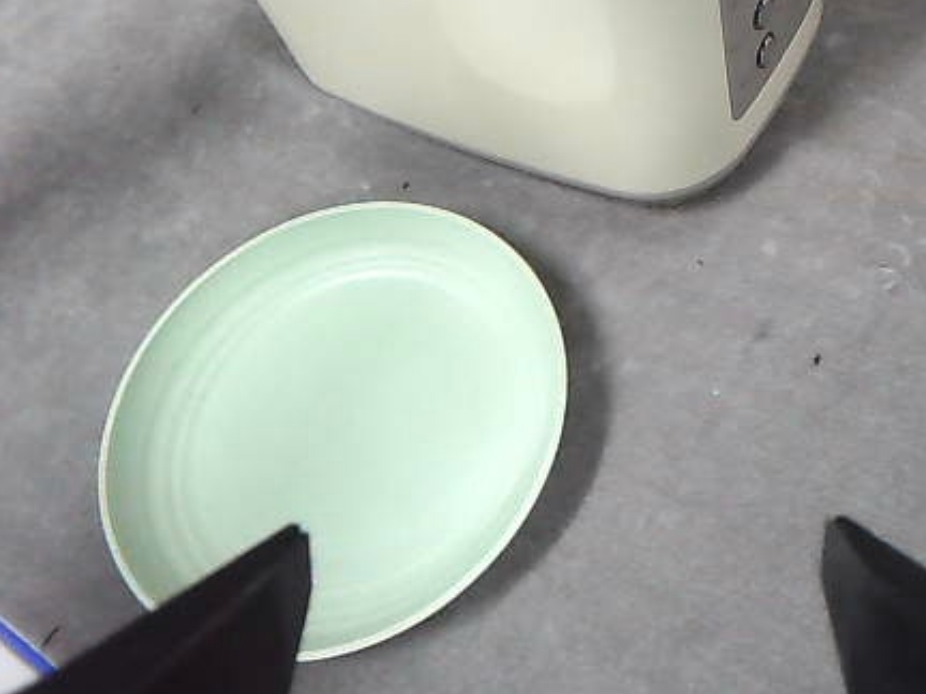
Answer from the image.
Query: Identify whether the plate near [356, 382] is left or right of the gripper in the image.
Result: left
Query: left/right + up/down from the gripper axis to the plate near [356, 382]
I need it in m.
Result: left: 0.091 m, down: 0.105 m
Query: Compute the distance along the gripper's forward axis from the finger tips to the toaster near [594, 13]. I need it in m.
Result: 0.239 m
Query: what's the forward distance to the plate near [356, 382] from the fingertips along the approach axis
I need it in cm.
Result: 27.8 cm
